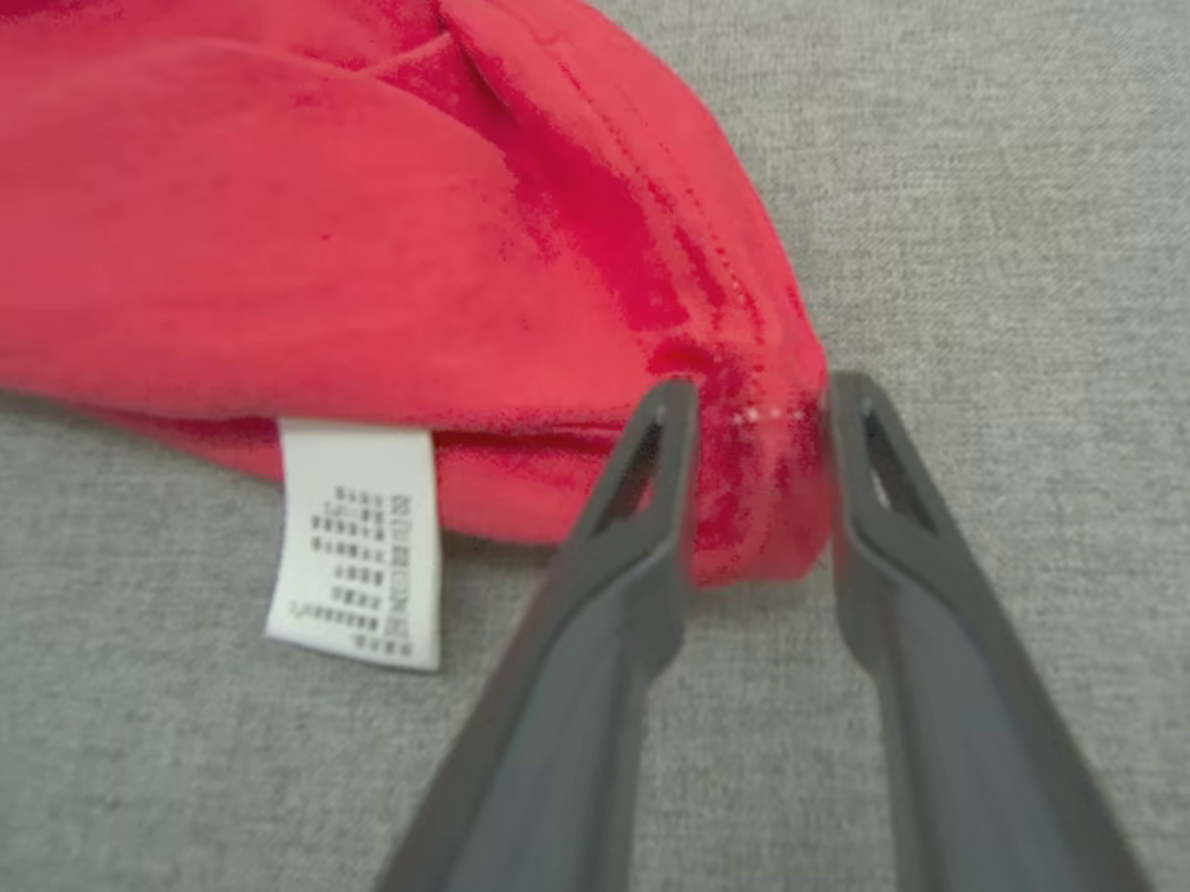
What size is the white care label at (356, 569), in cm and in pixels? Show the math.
Real span ≈ 3.0 cm
Edges: (351, 656), (366, 425)
Span in the image = sqrt((366 - 351)^2 + (656 - 425)^2) = 231 px
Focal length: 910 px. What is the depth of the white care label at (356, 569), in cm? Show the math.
Distance = focal length * real span / span in the image = 910 * 3.0 / 231 = 11.8 cm
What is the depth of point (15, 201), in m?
0.140
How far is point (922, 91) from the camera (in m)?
0.161
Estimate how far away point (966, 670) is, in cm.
6.6
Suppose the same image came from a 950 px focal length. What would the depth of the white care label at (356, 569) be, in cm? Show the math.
Distance = focal length * real span / span in the image = 950 * 3.0 / 231 = 12.3 cm
